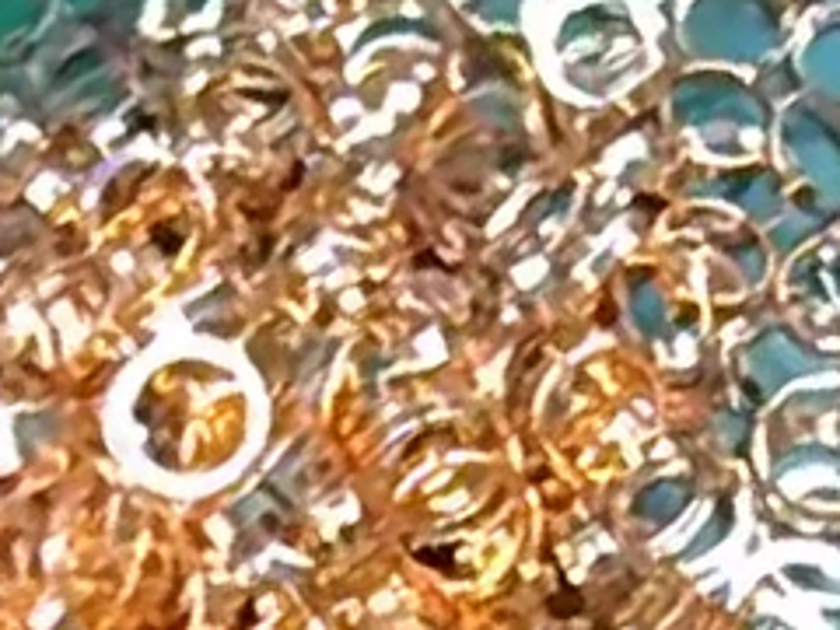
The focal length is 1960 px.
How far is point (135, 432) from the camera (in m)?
0.345
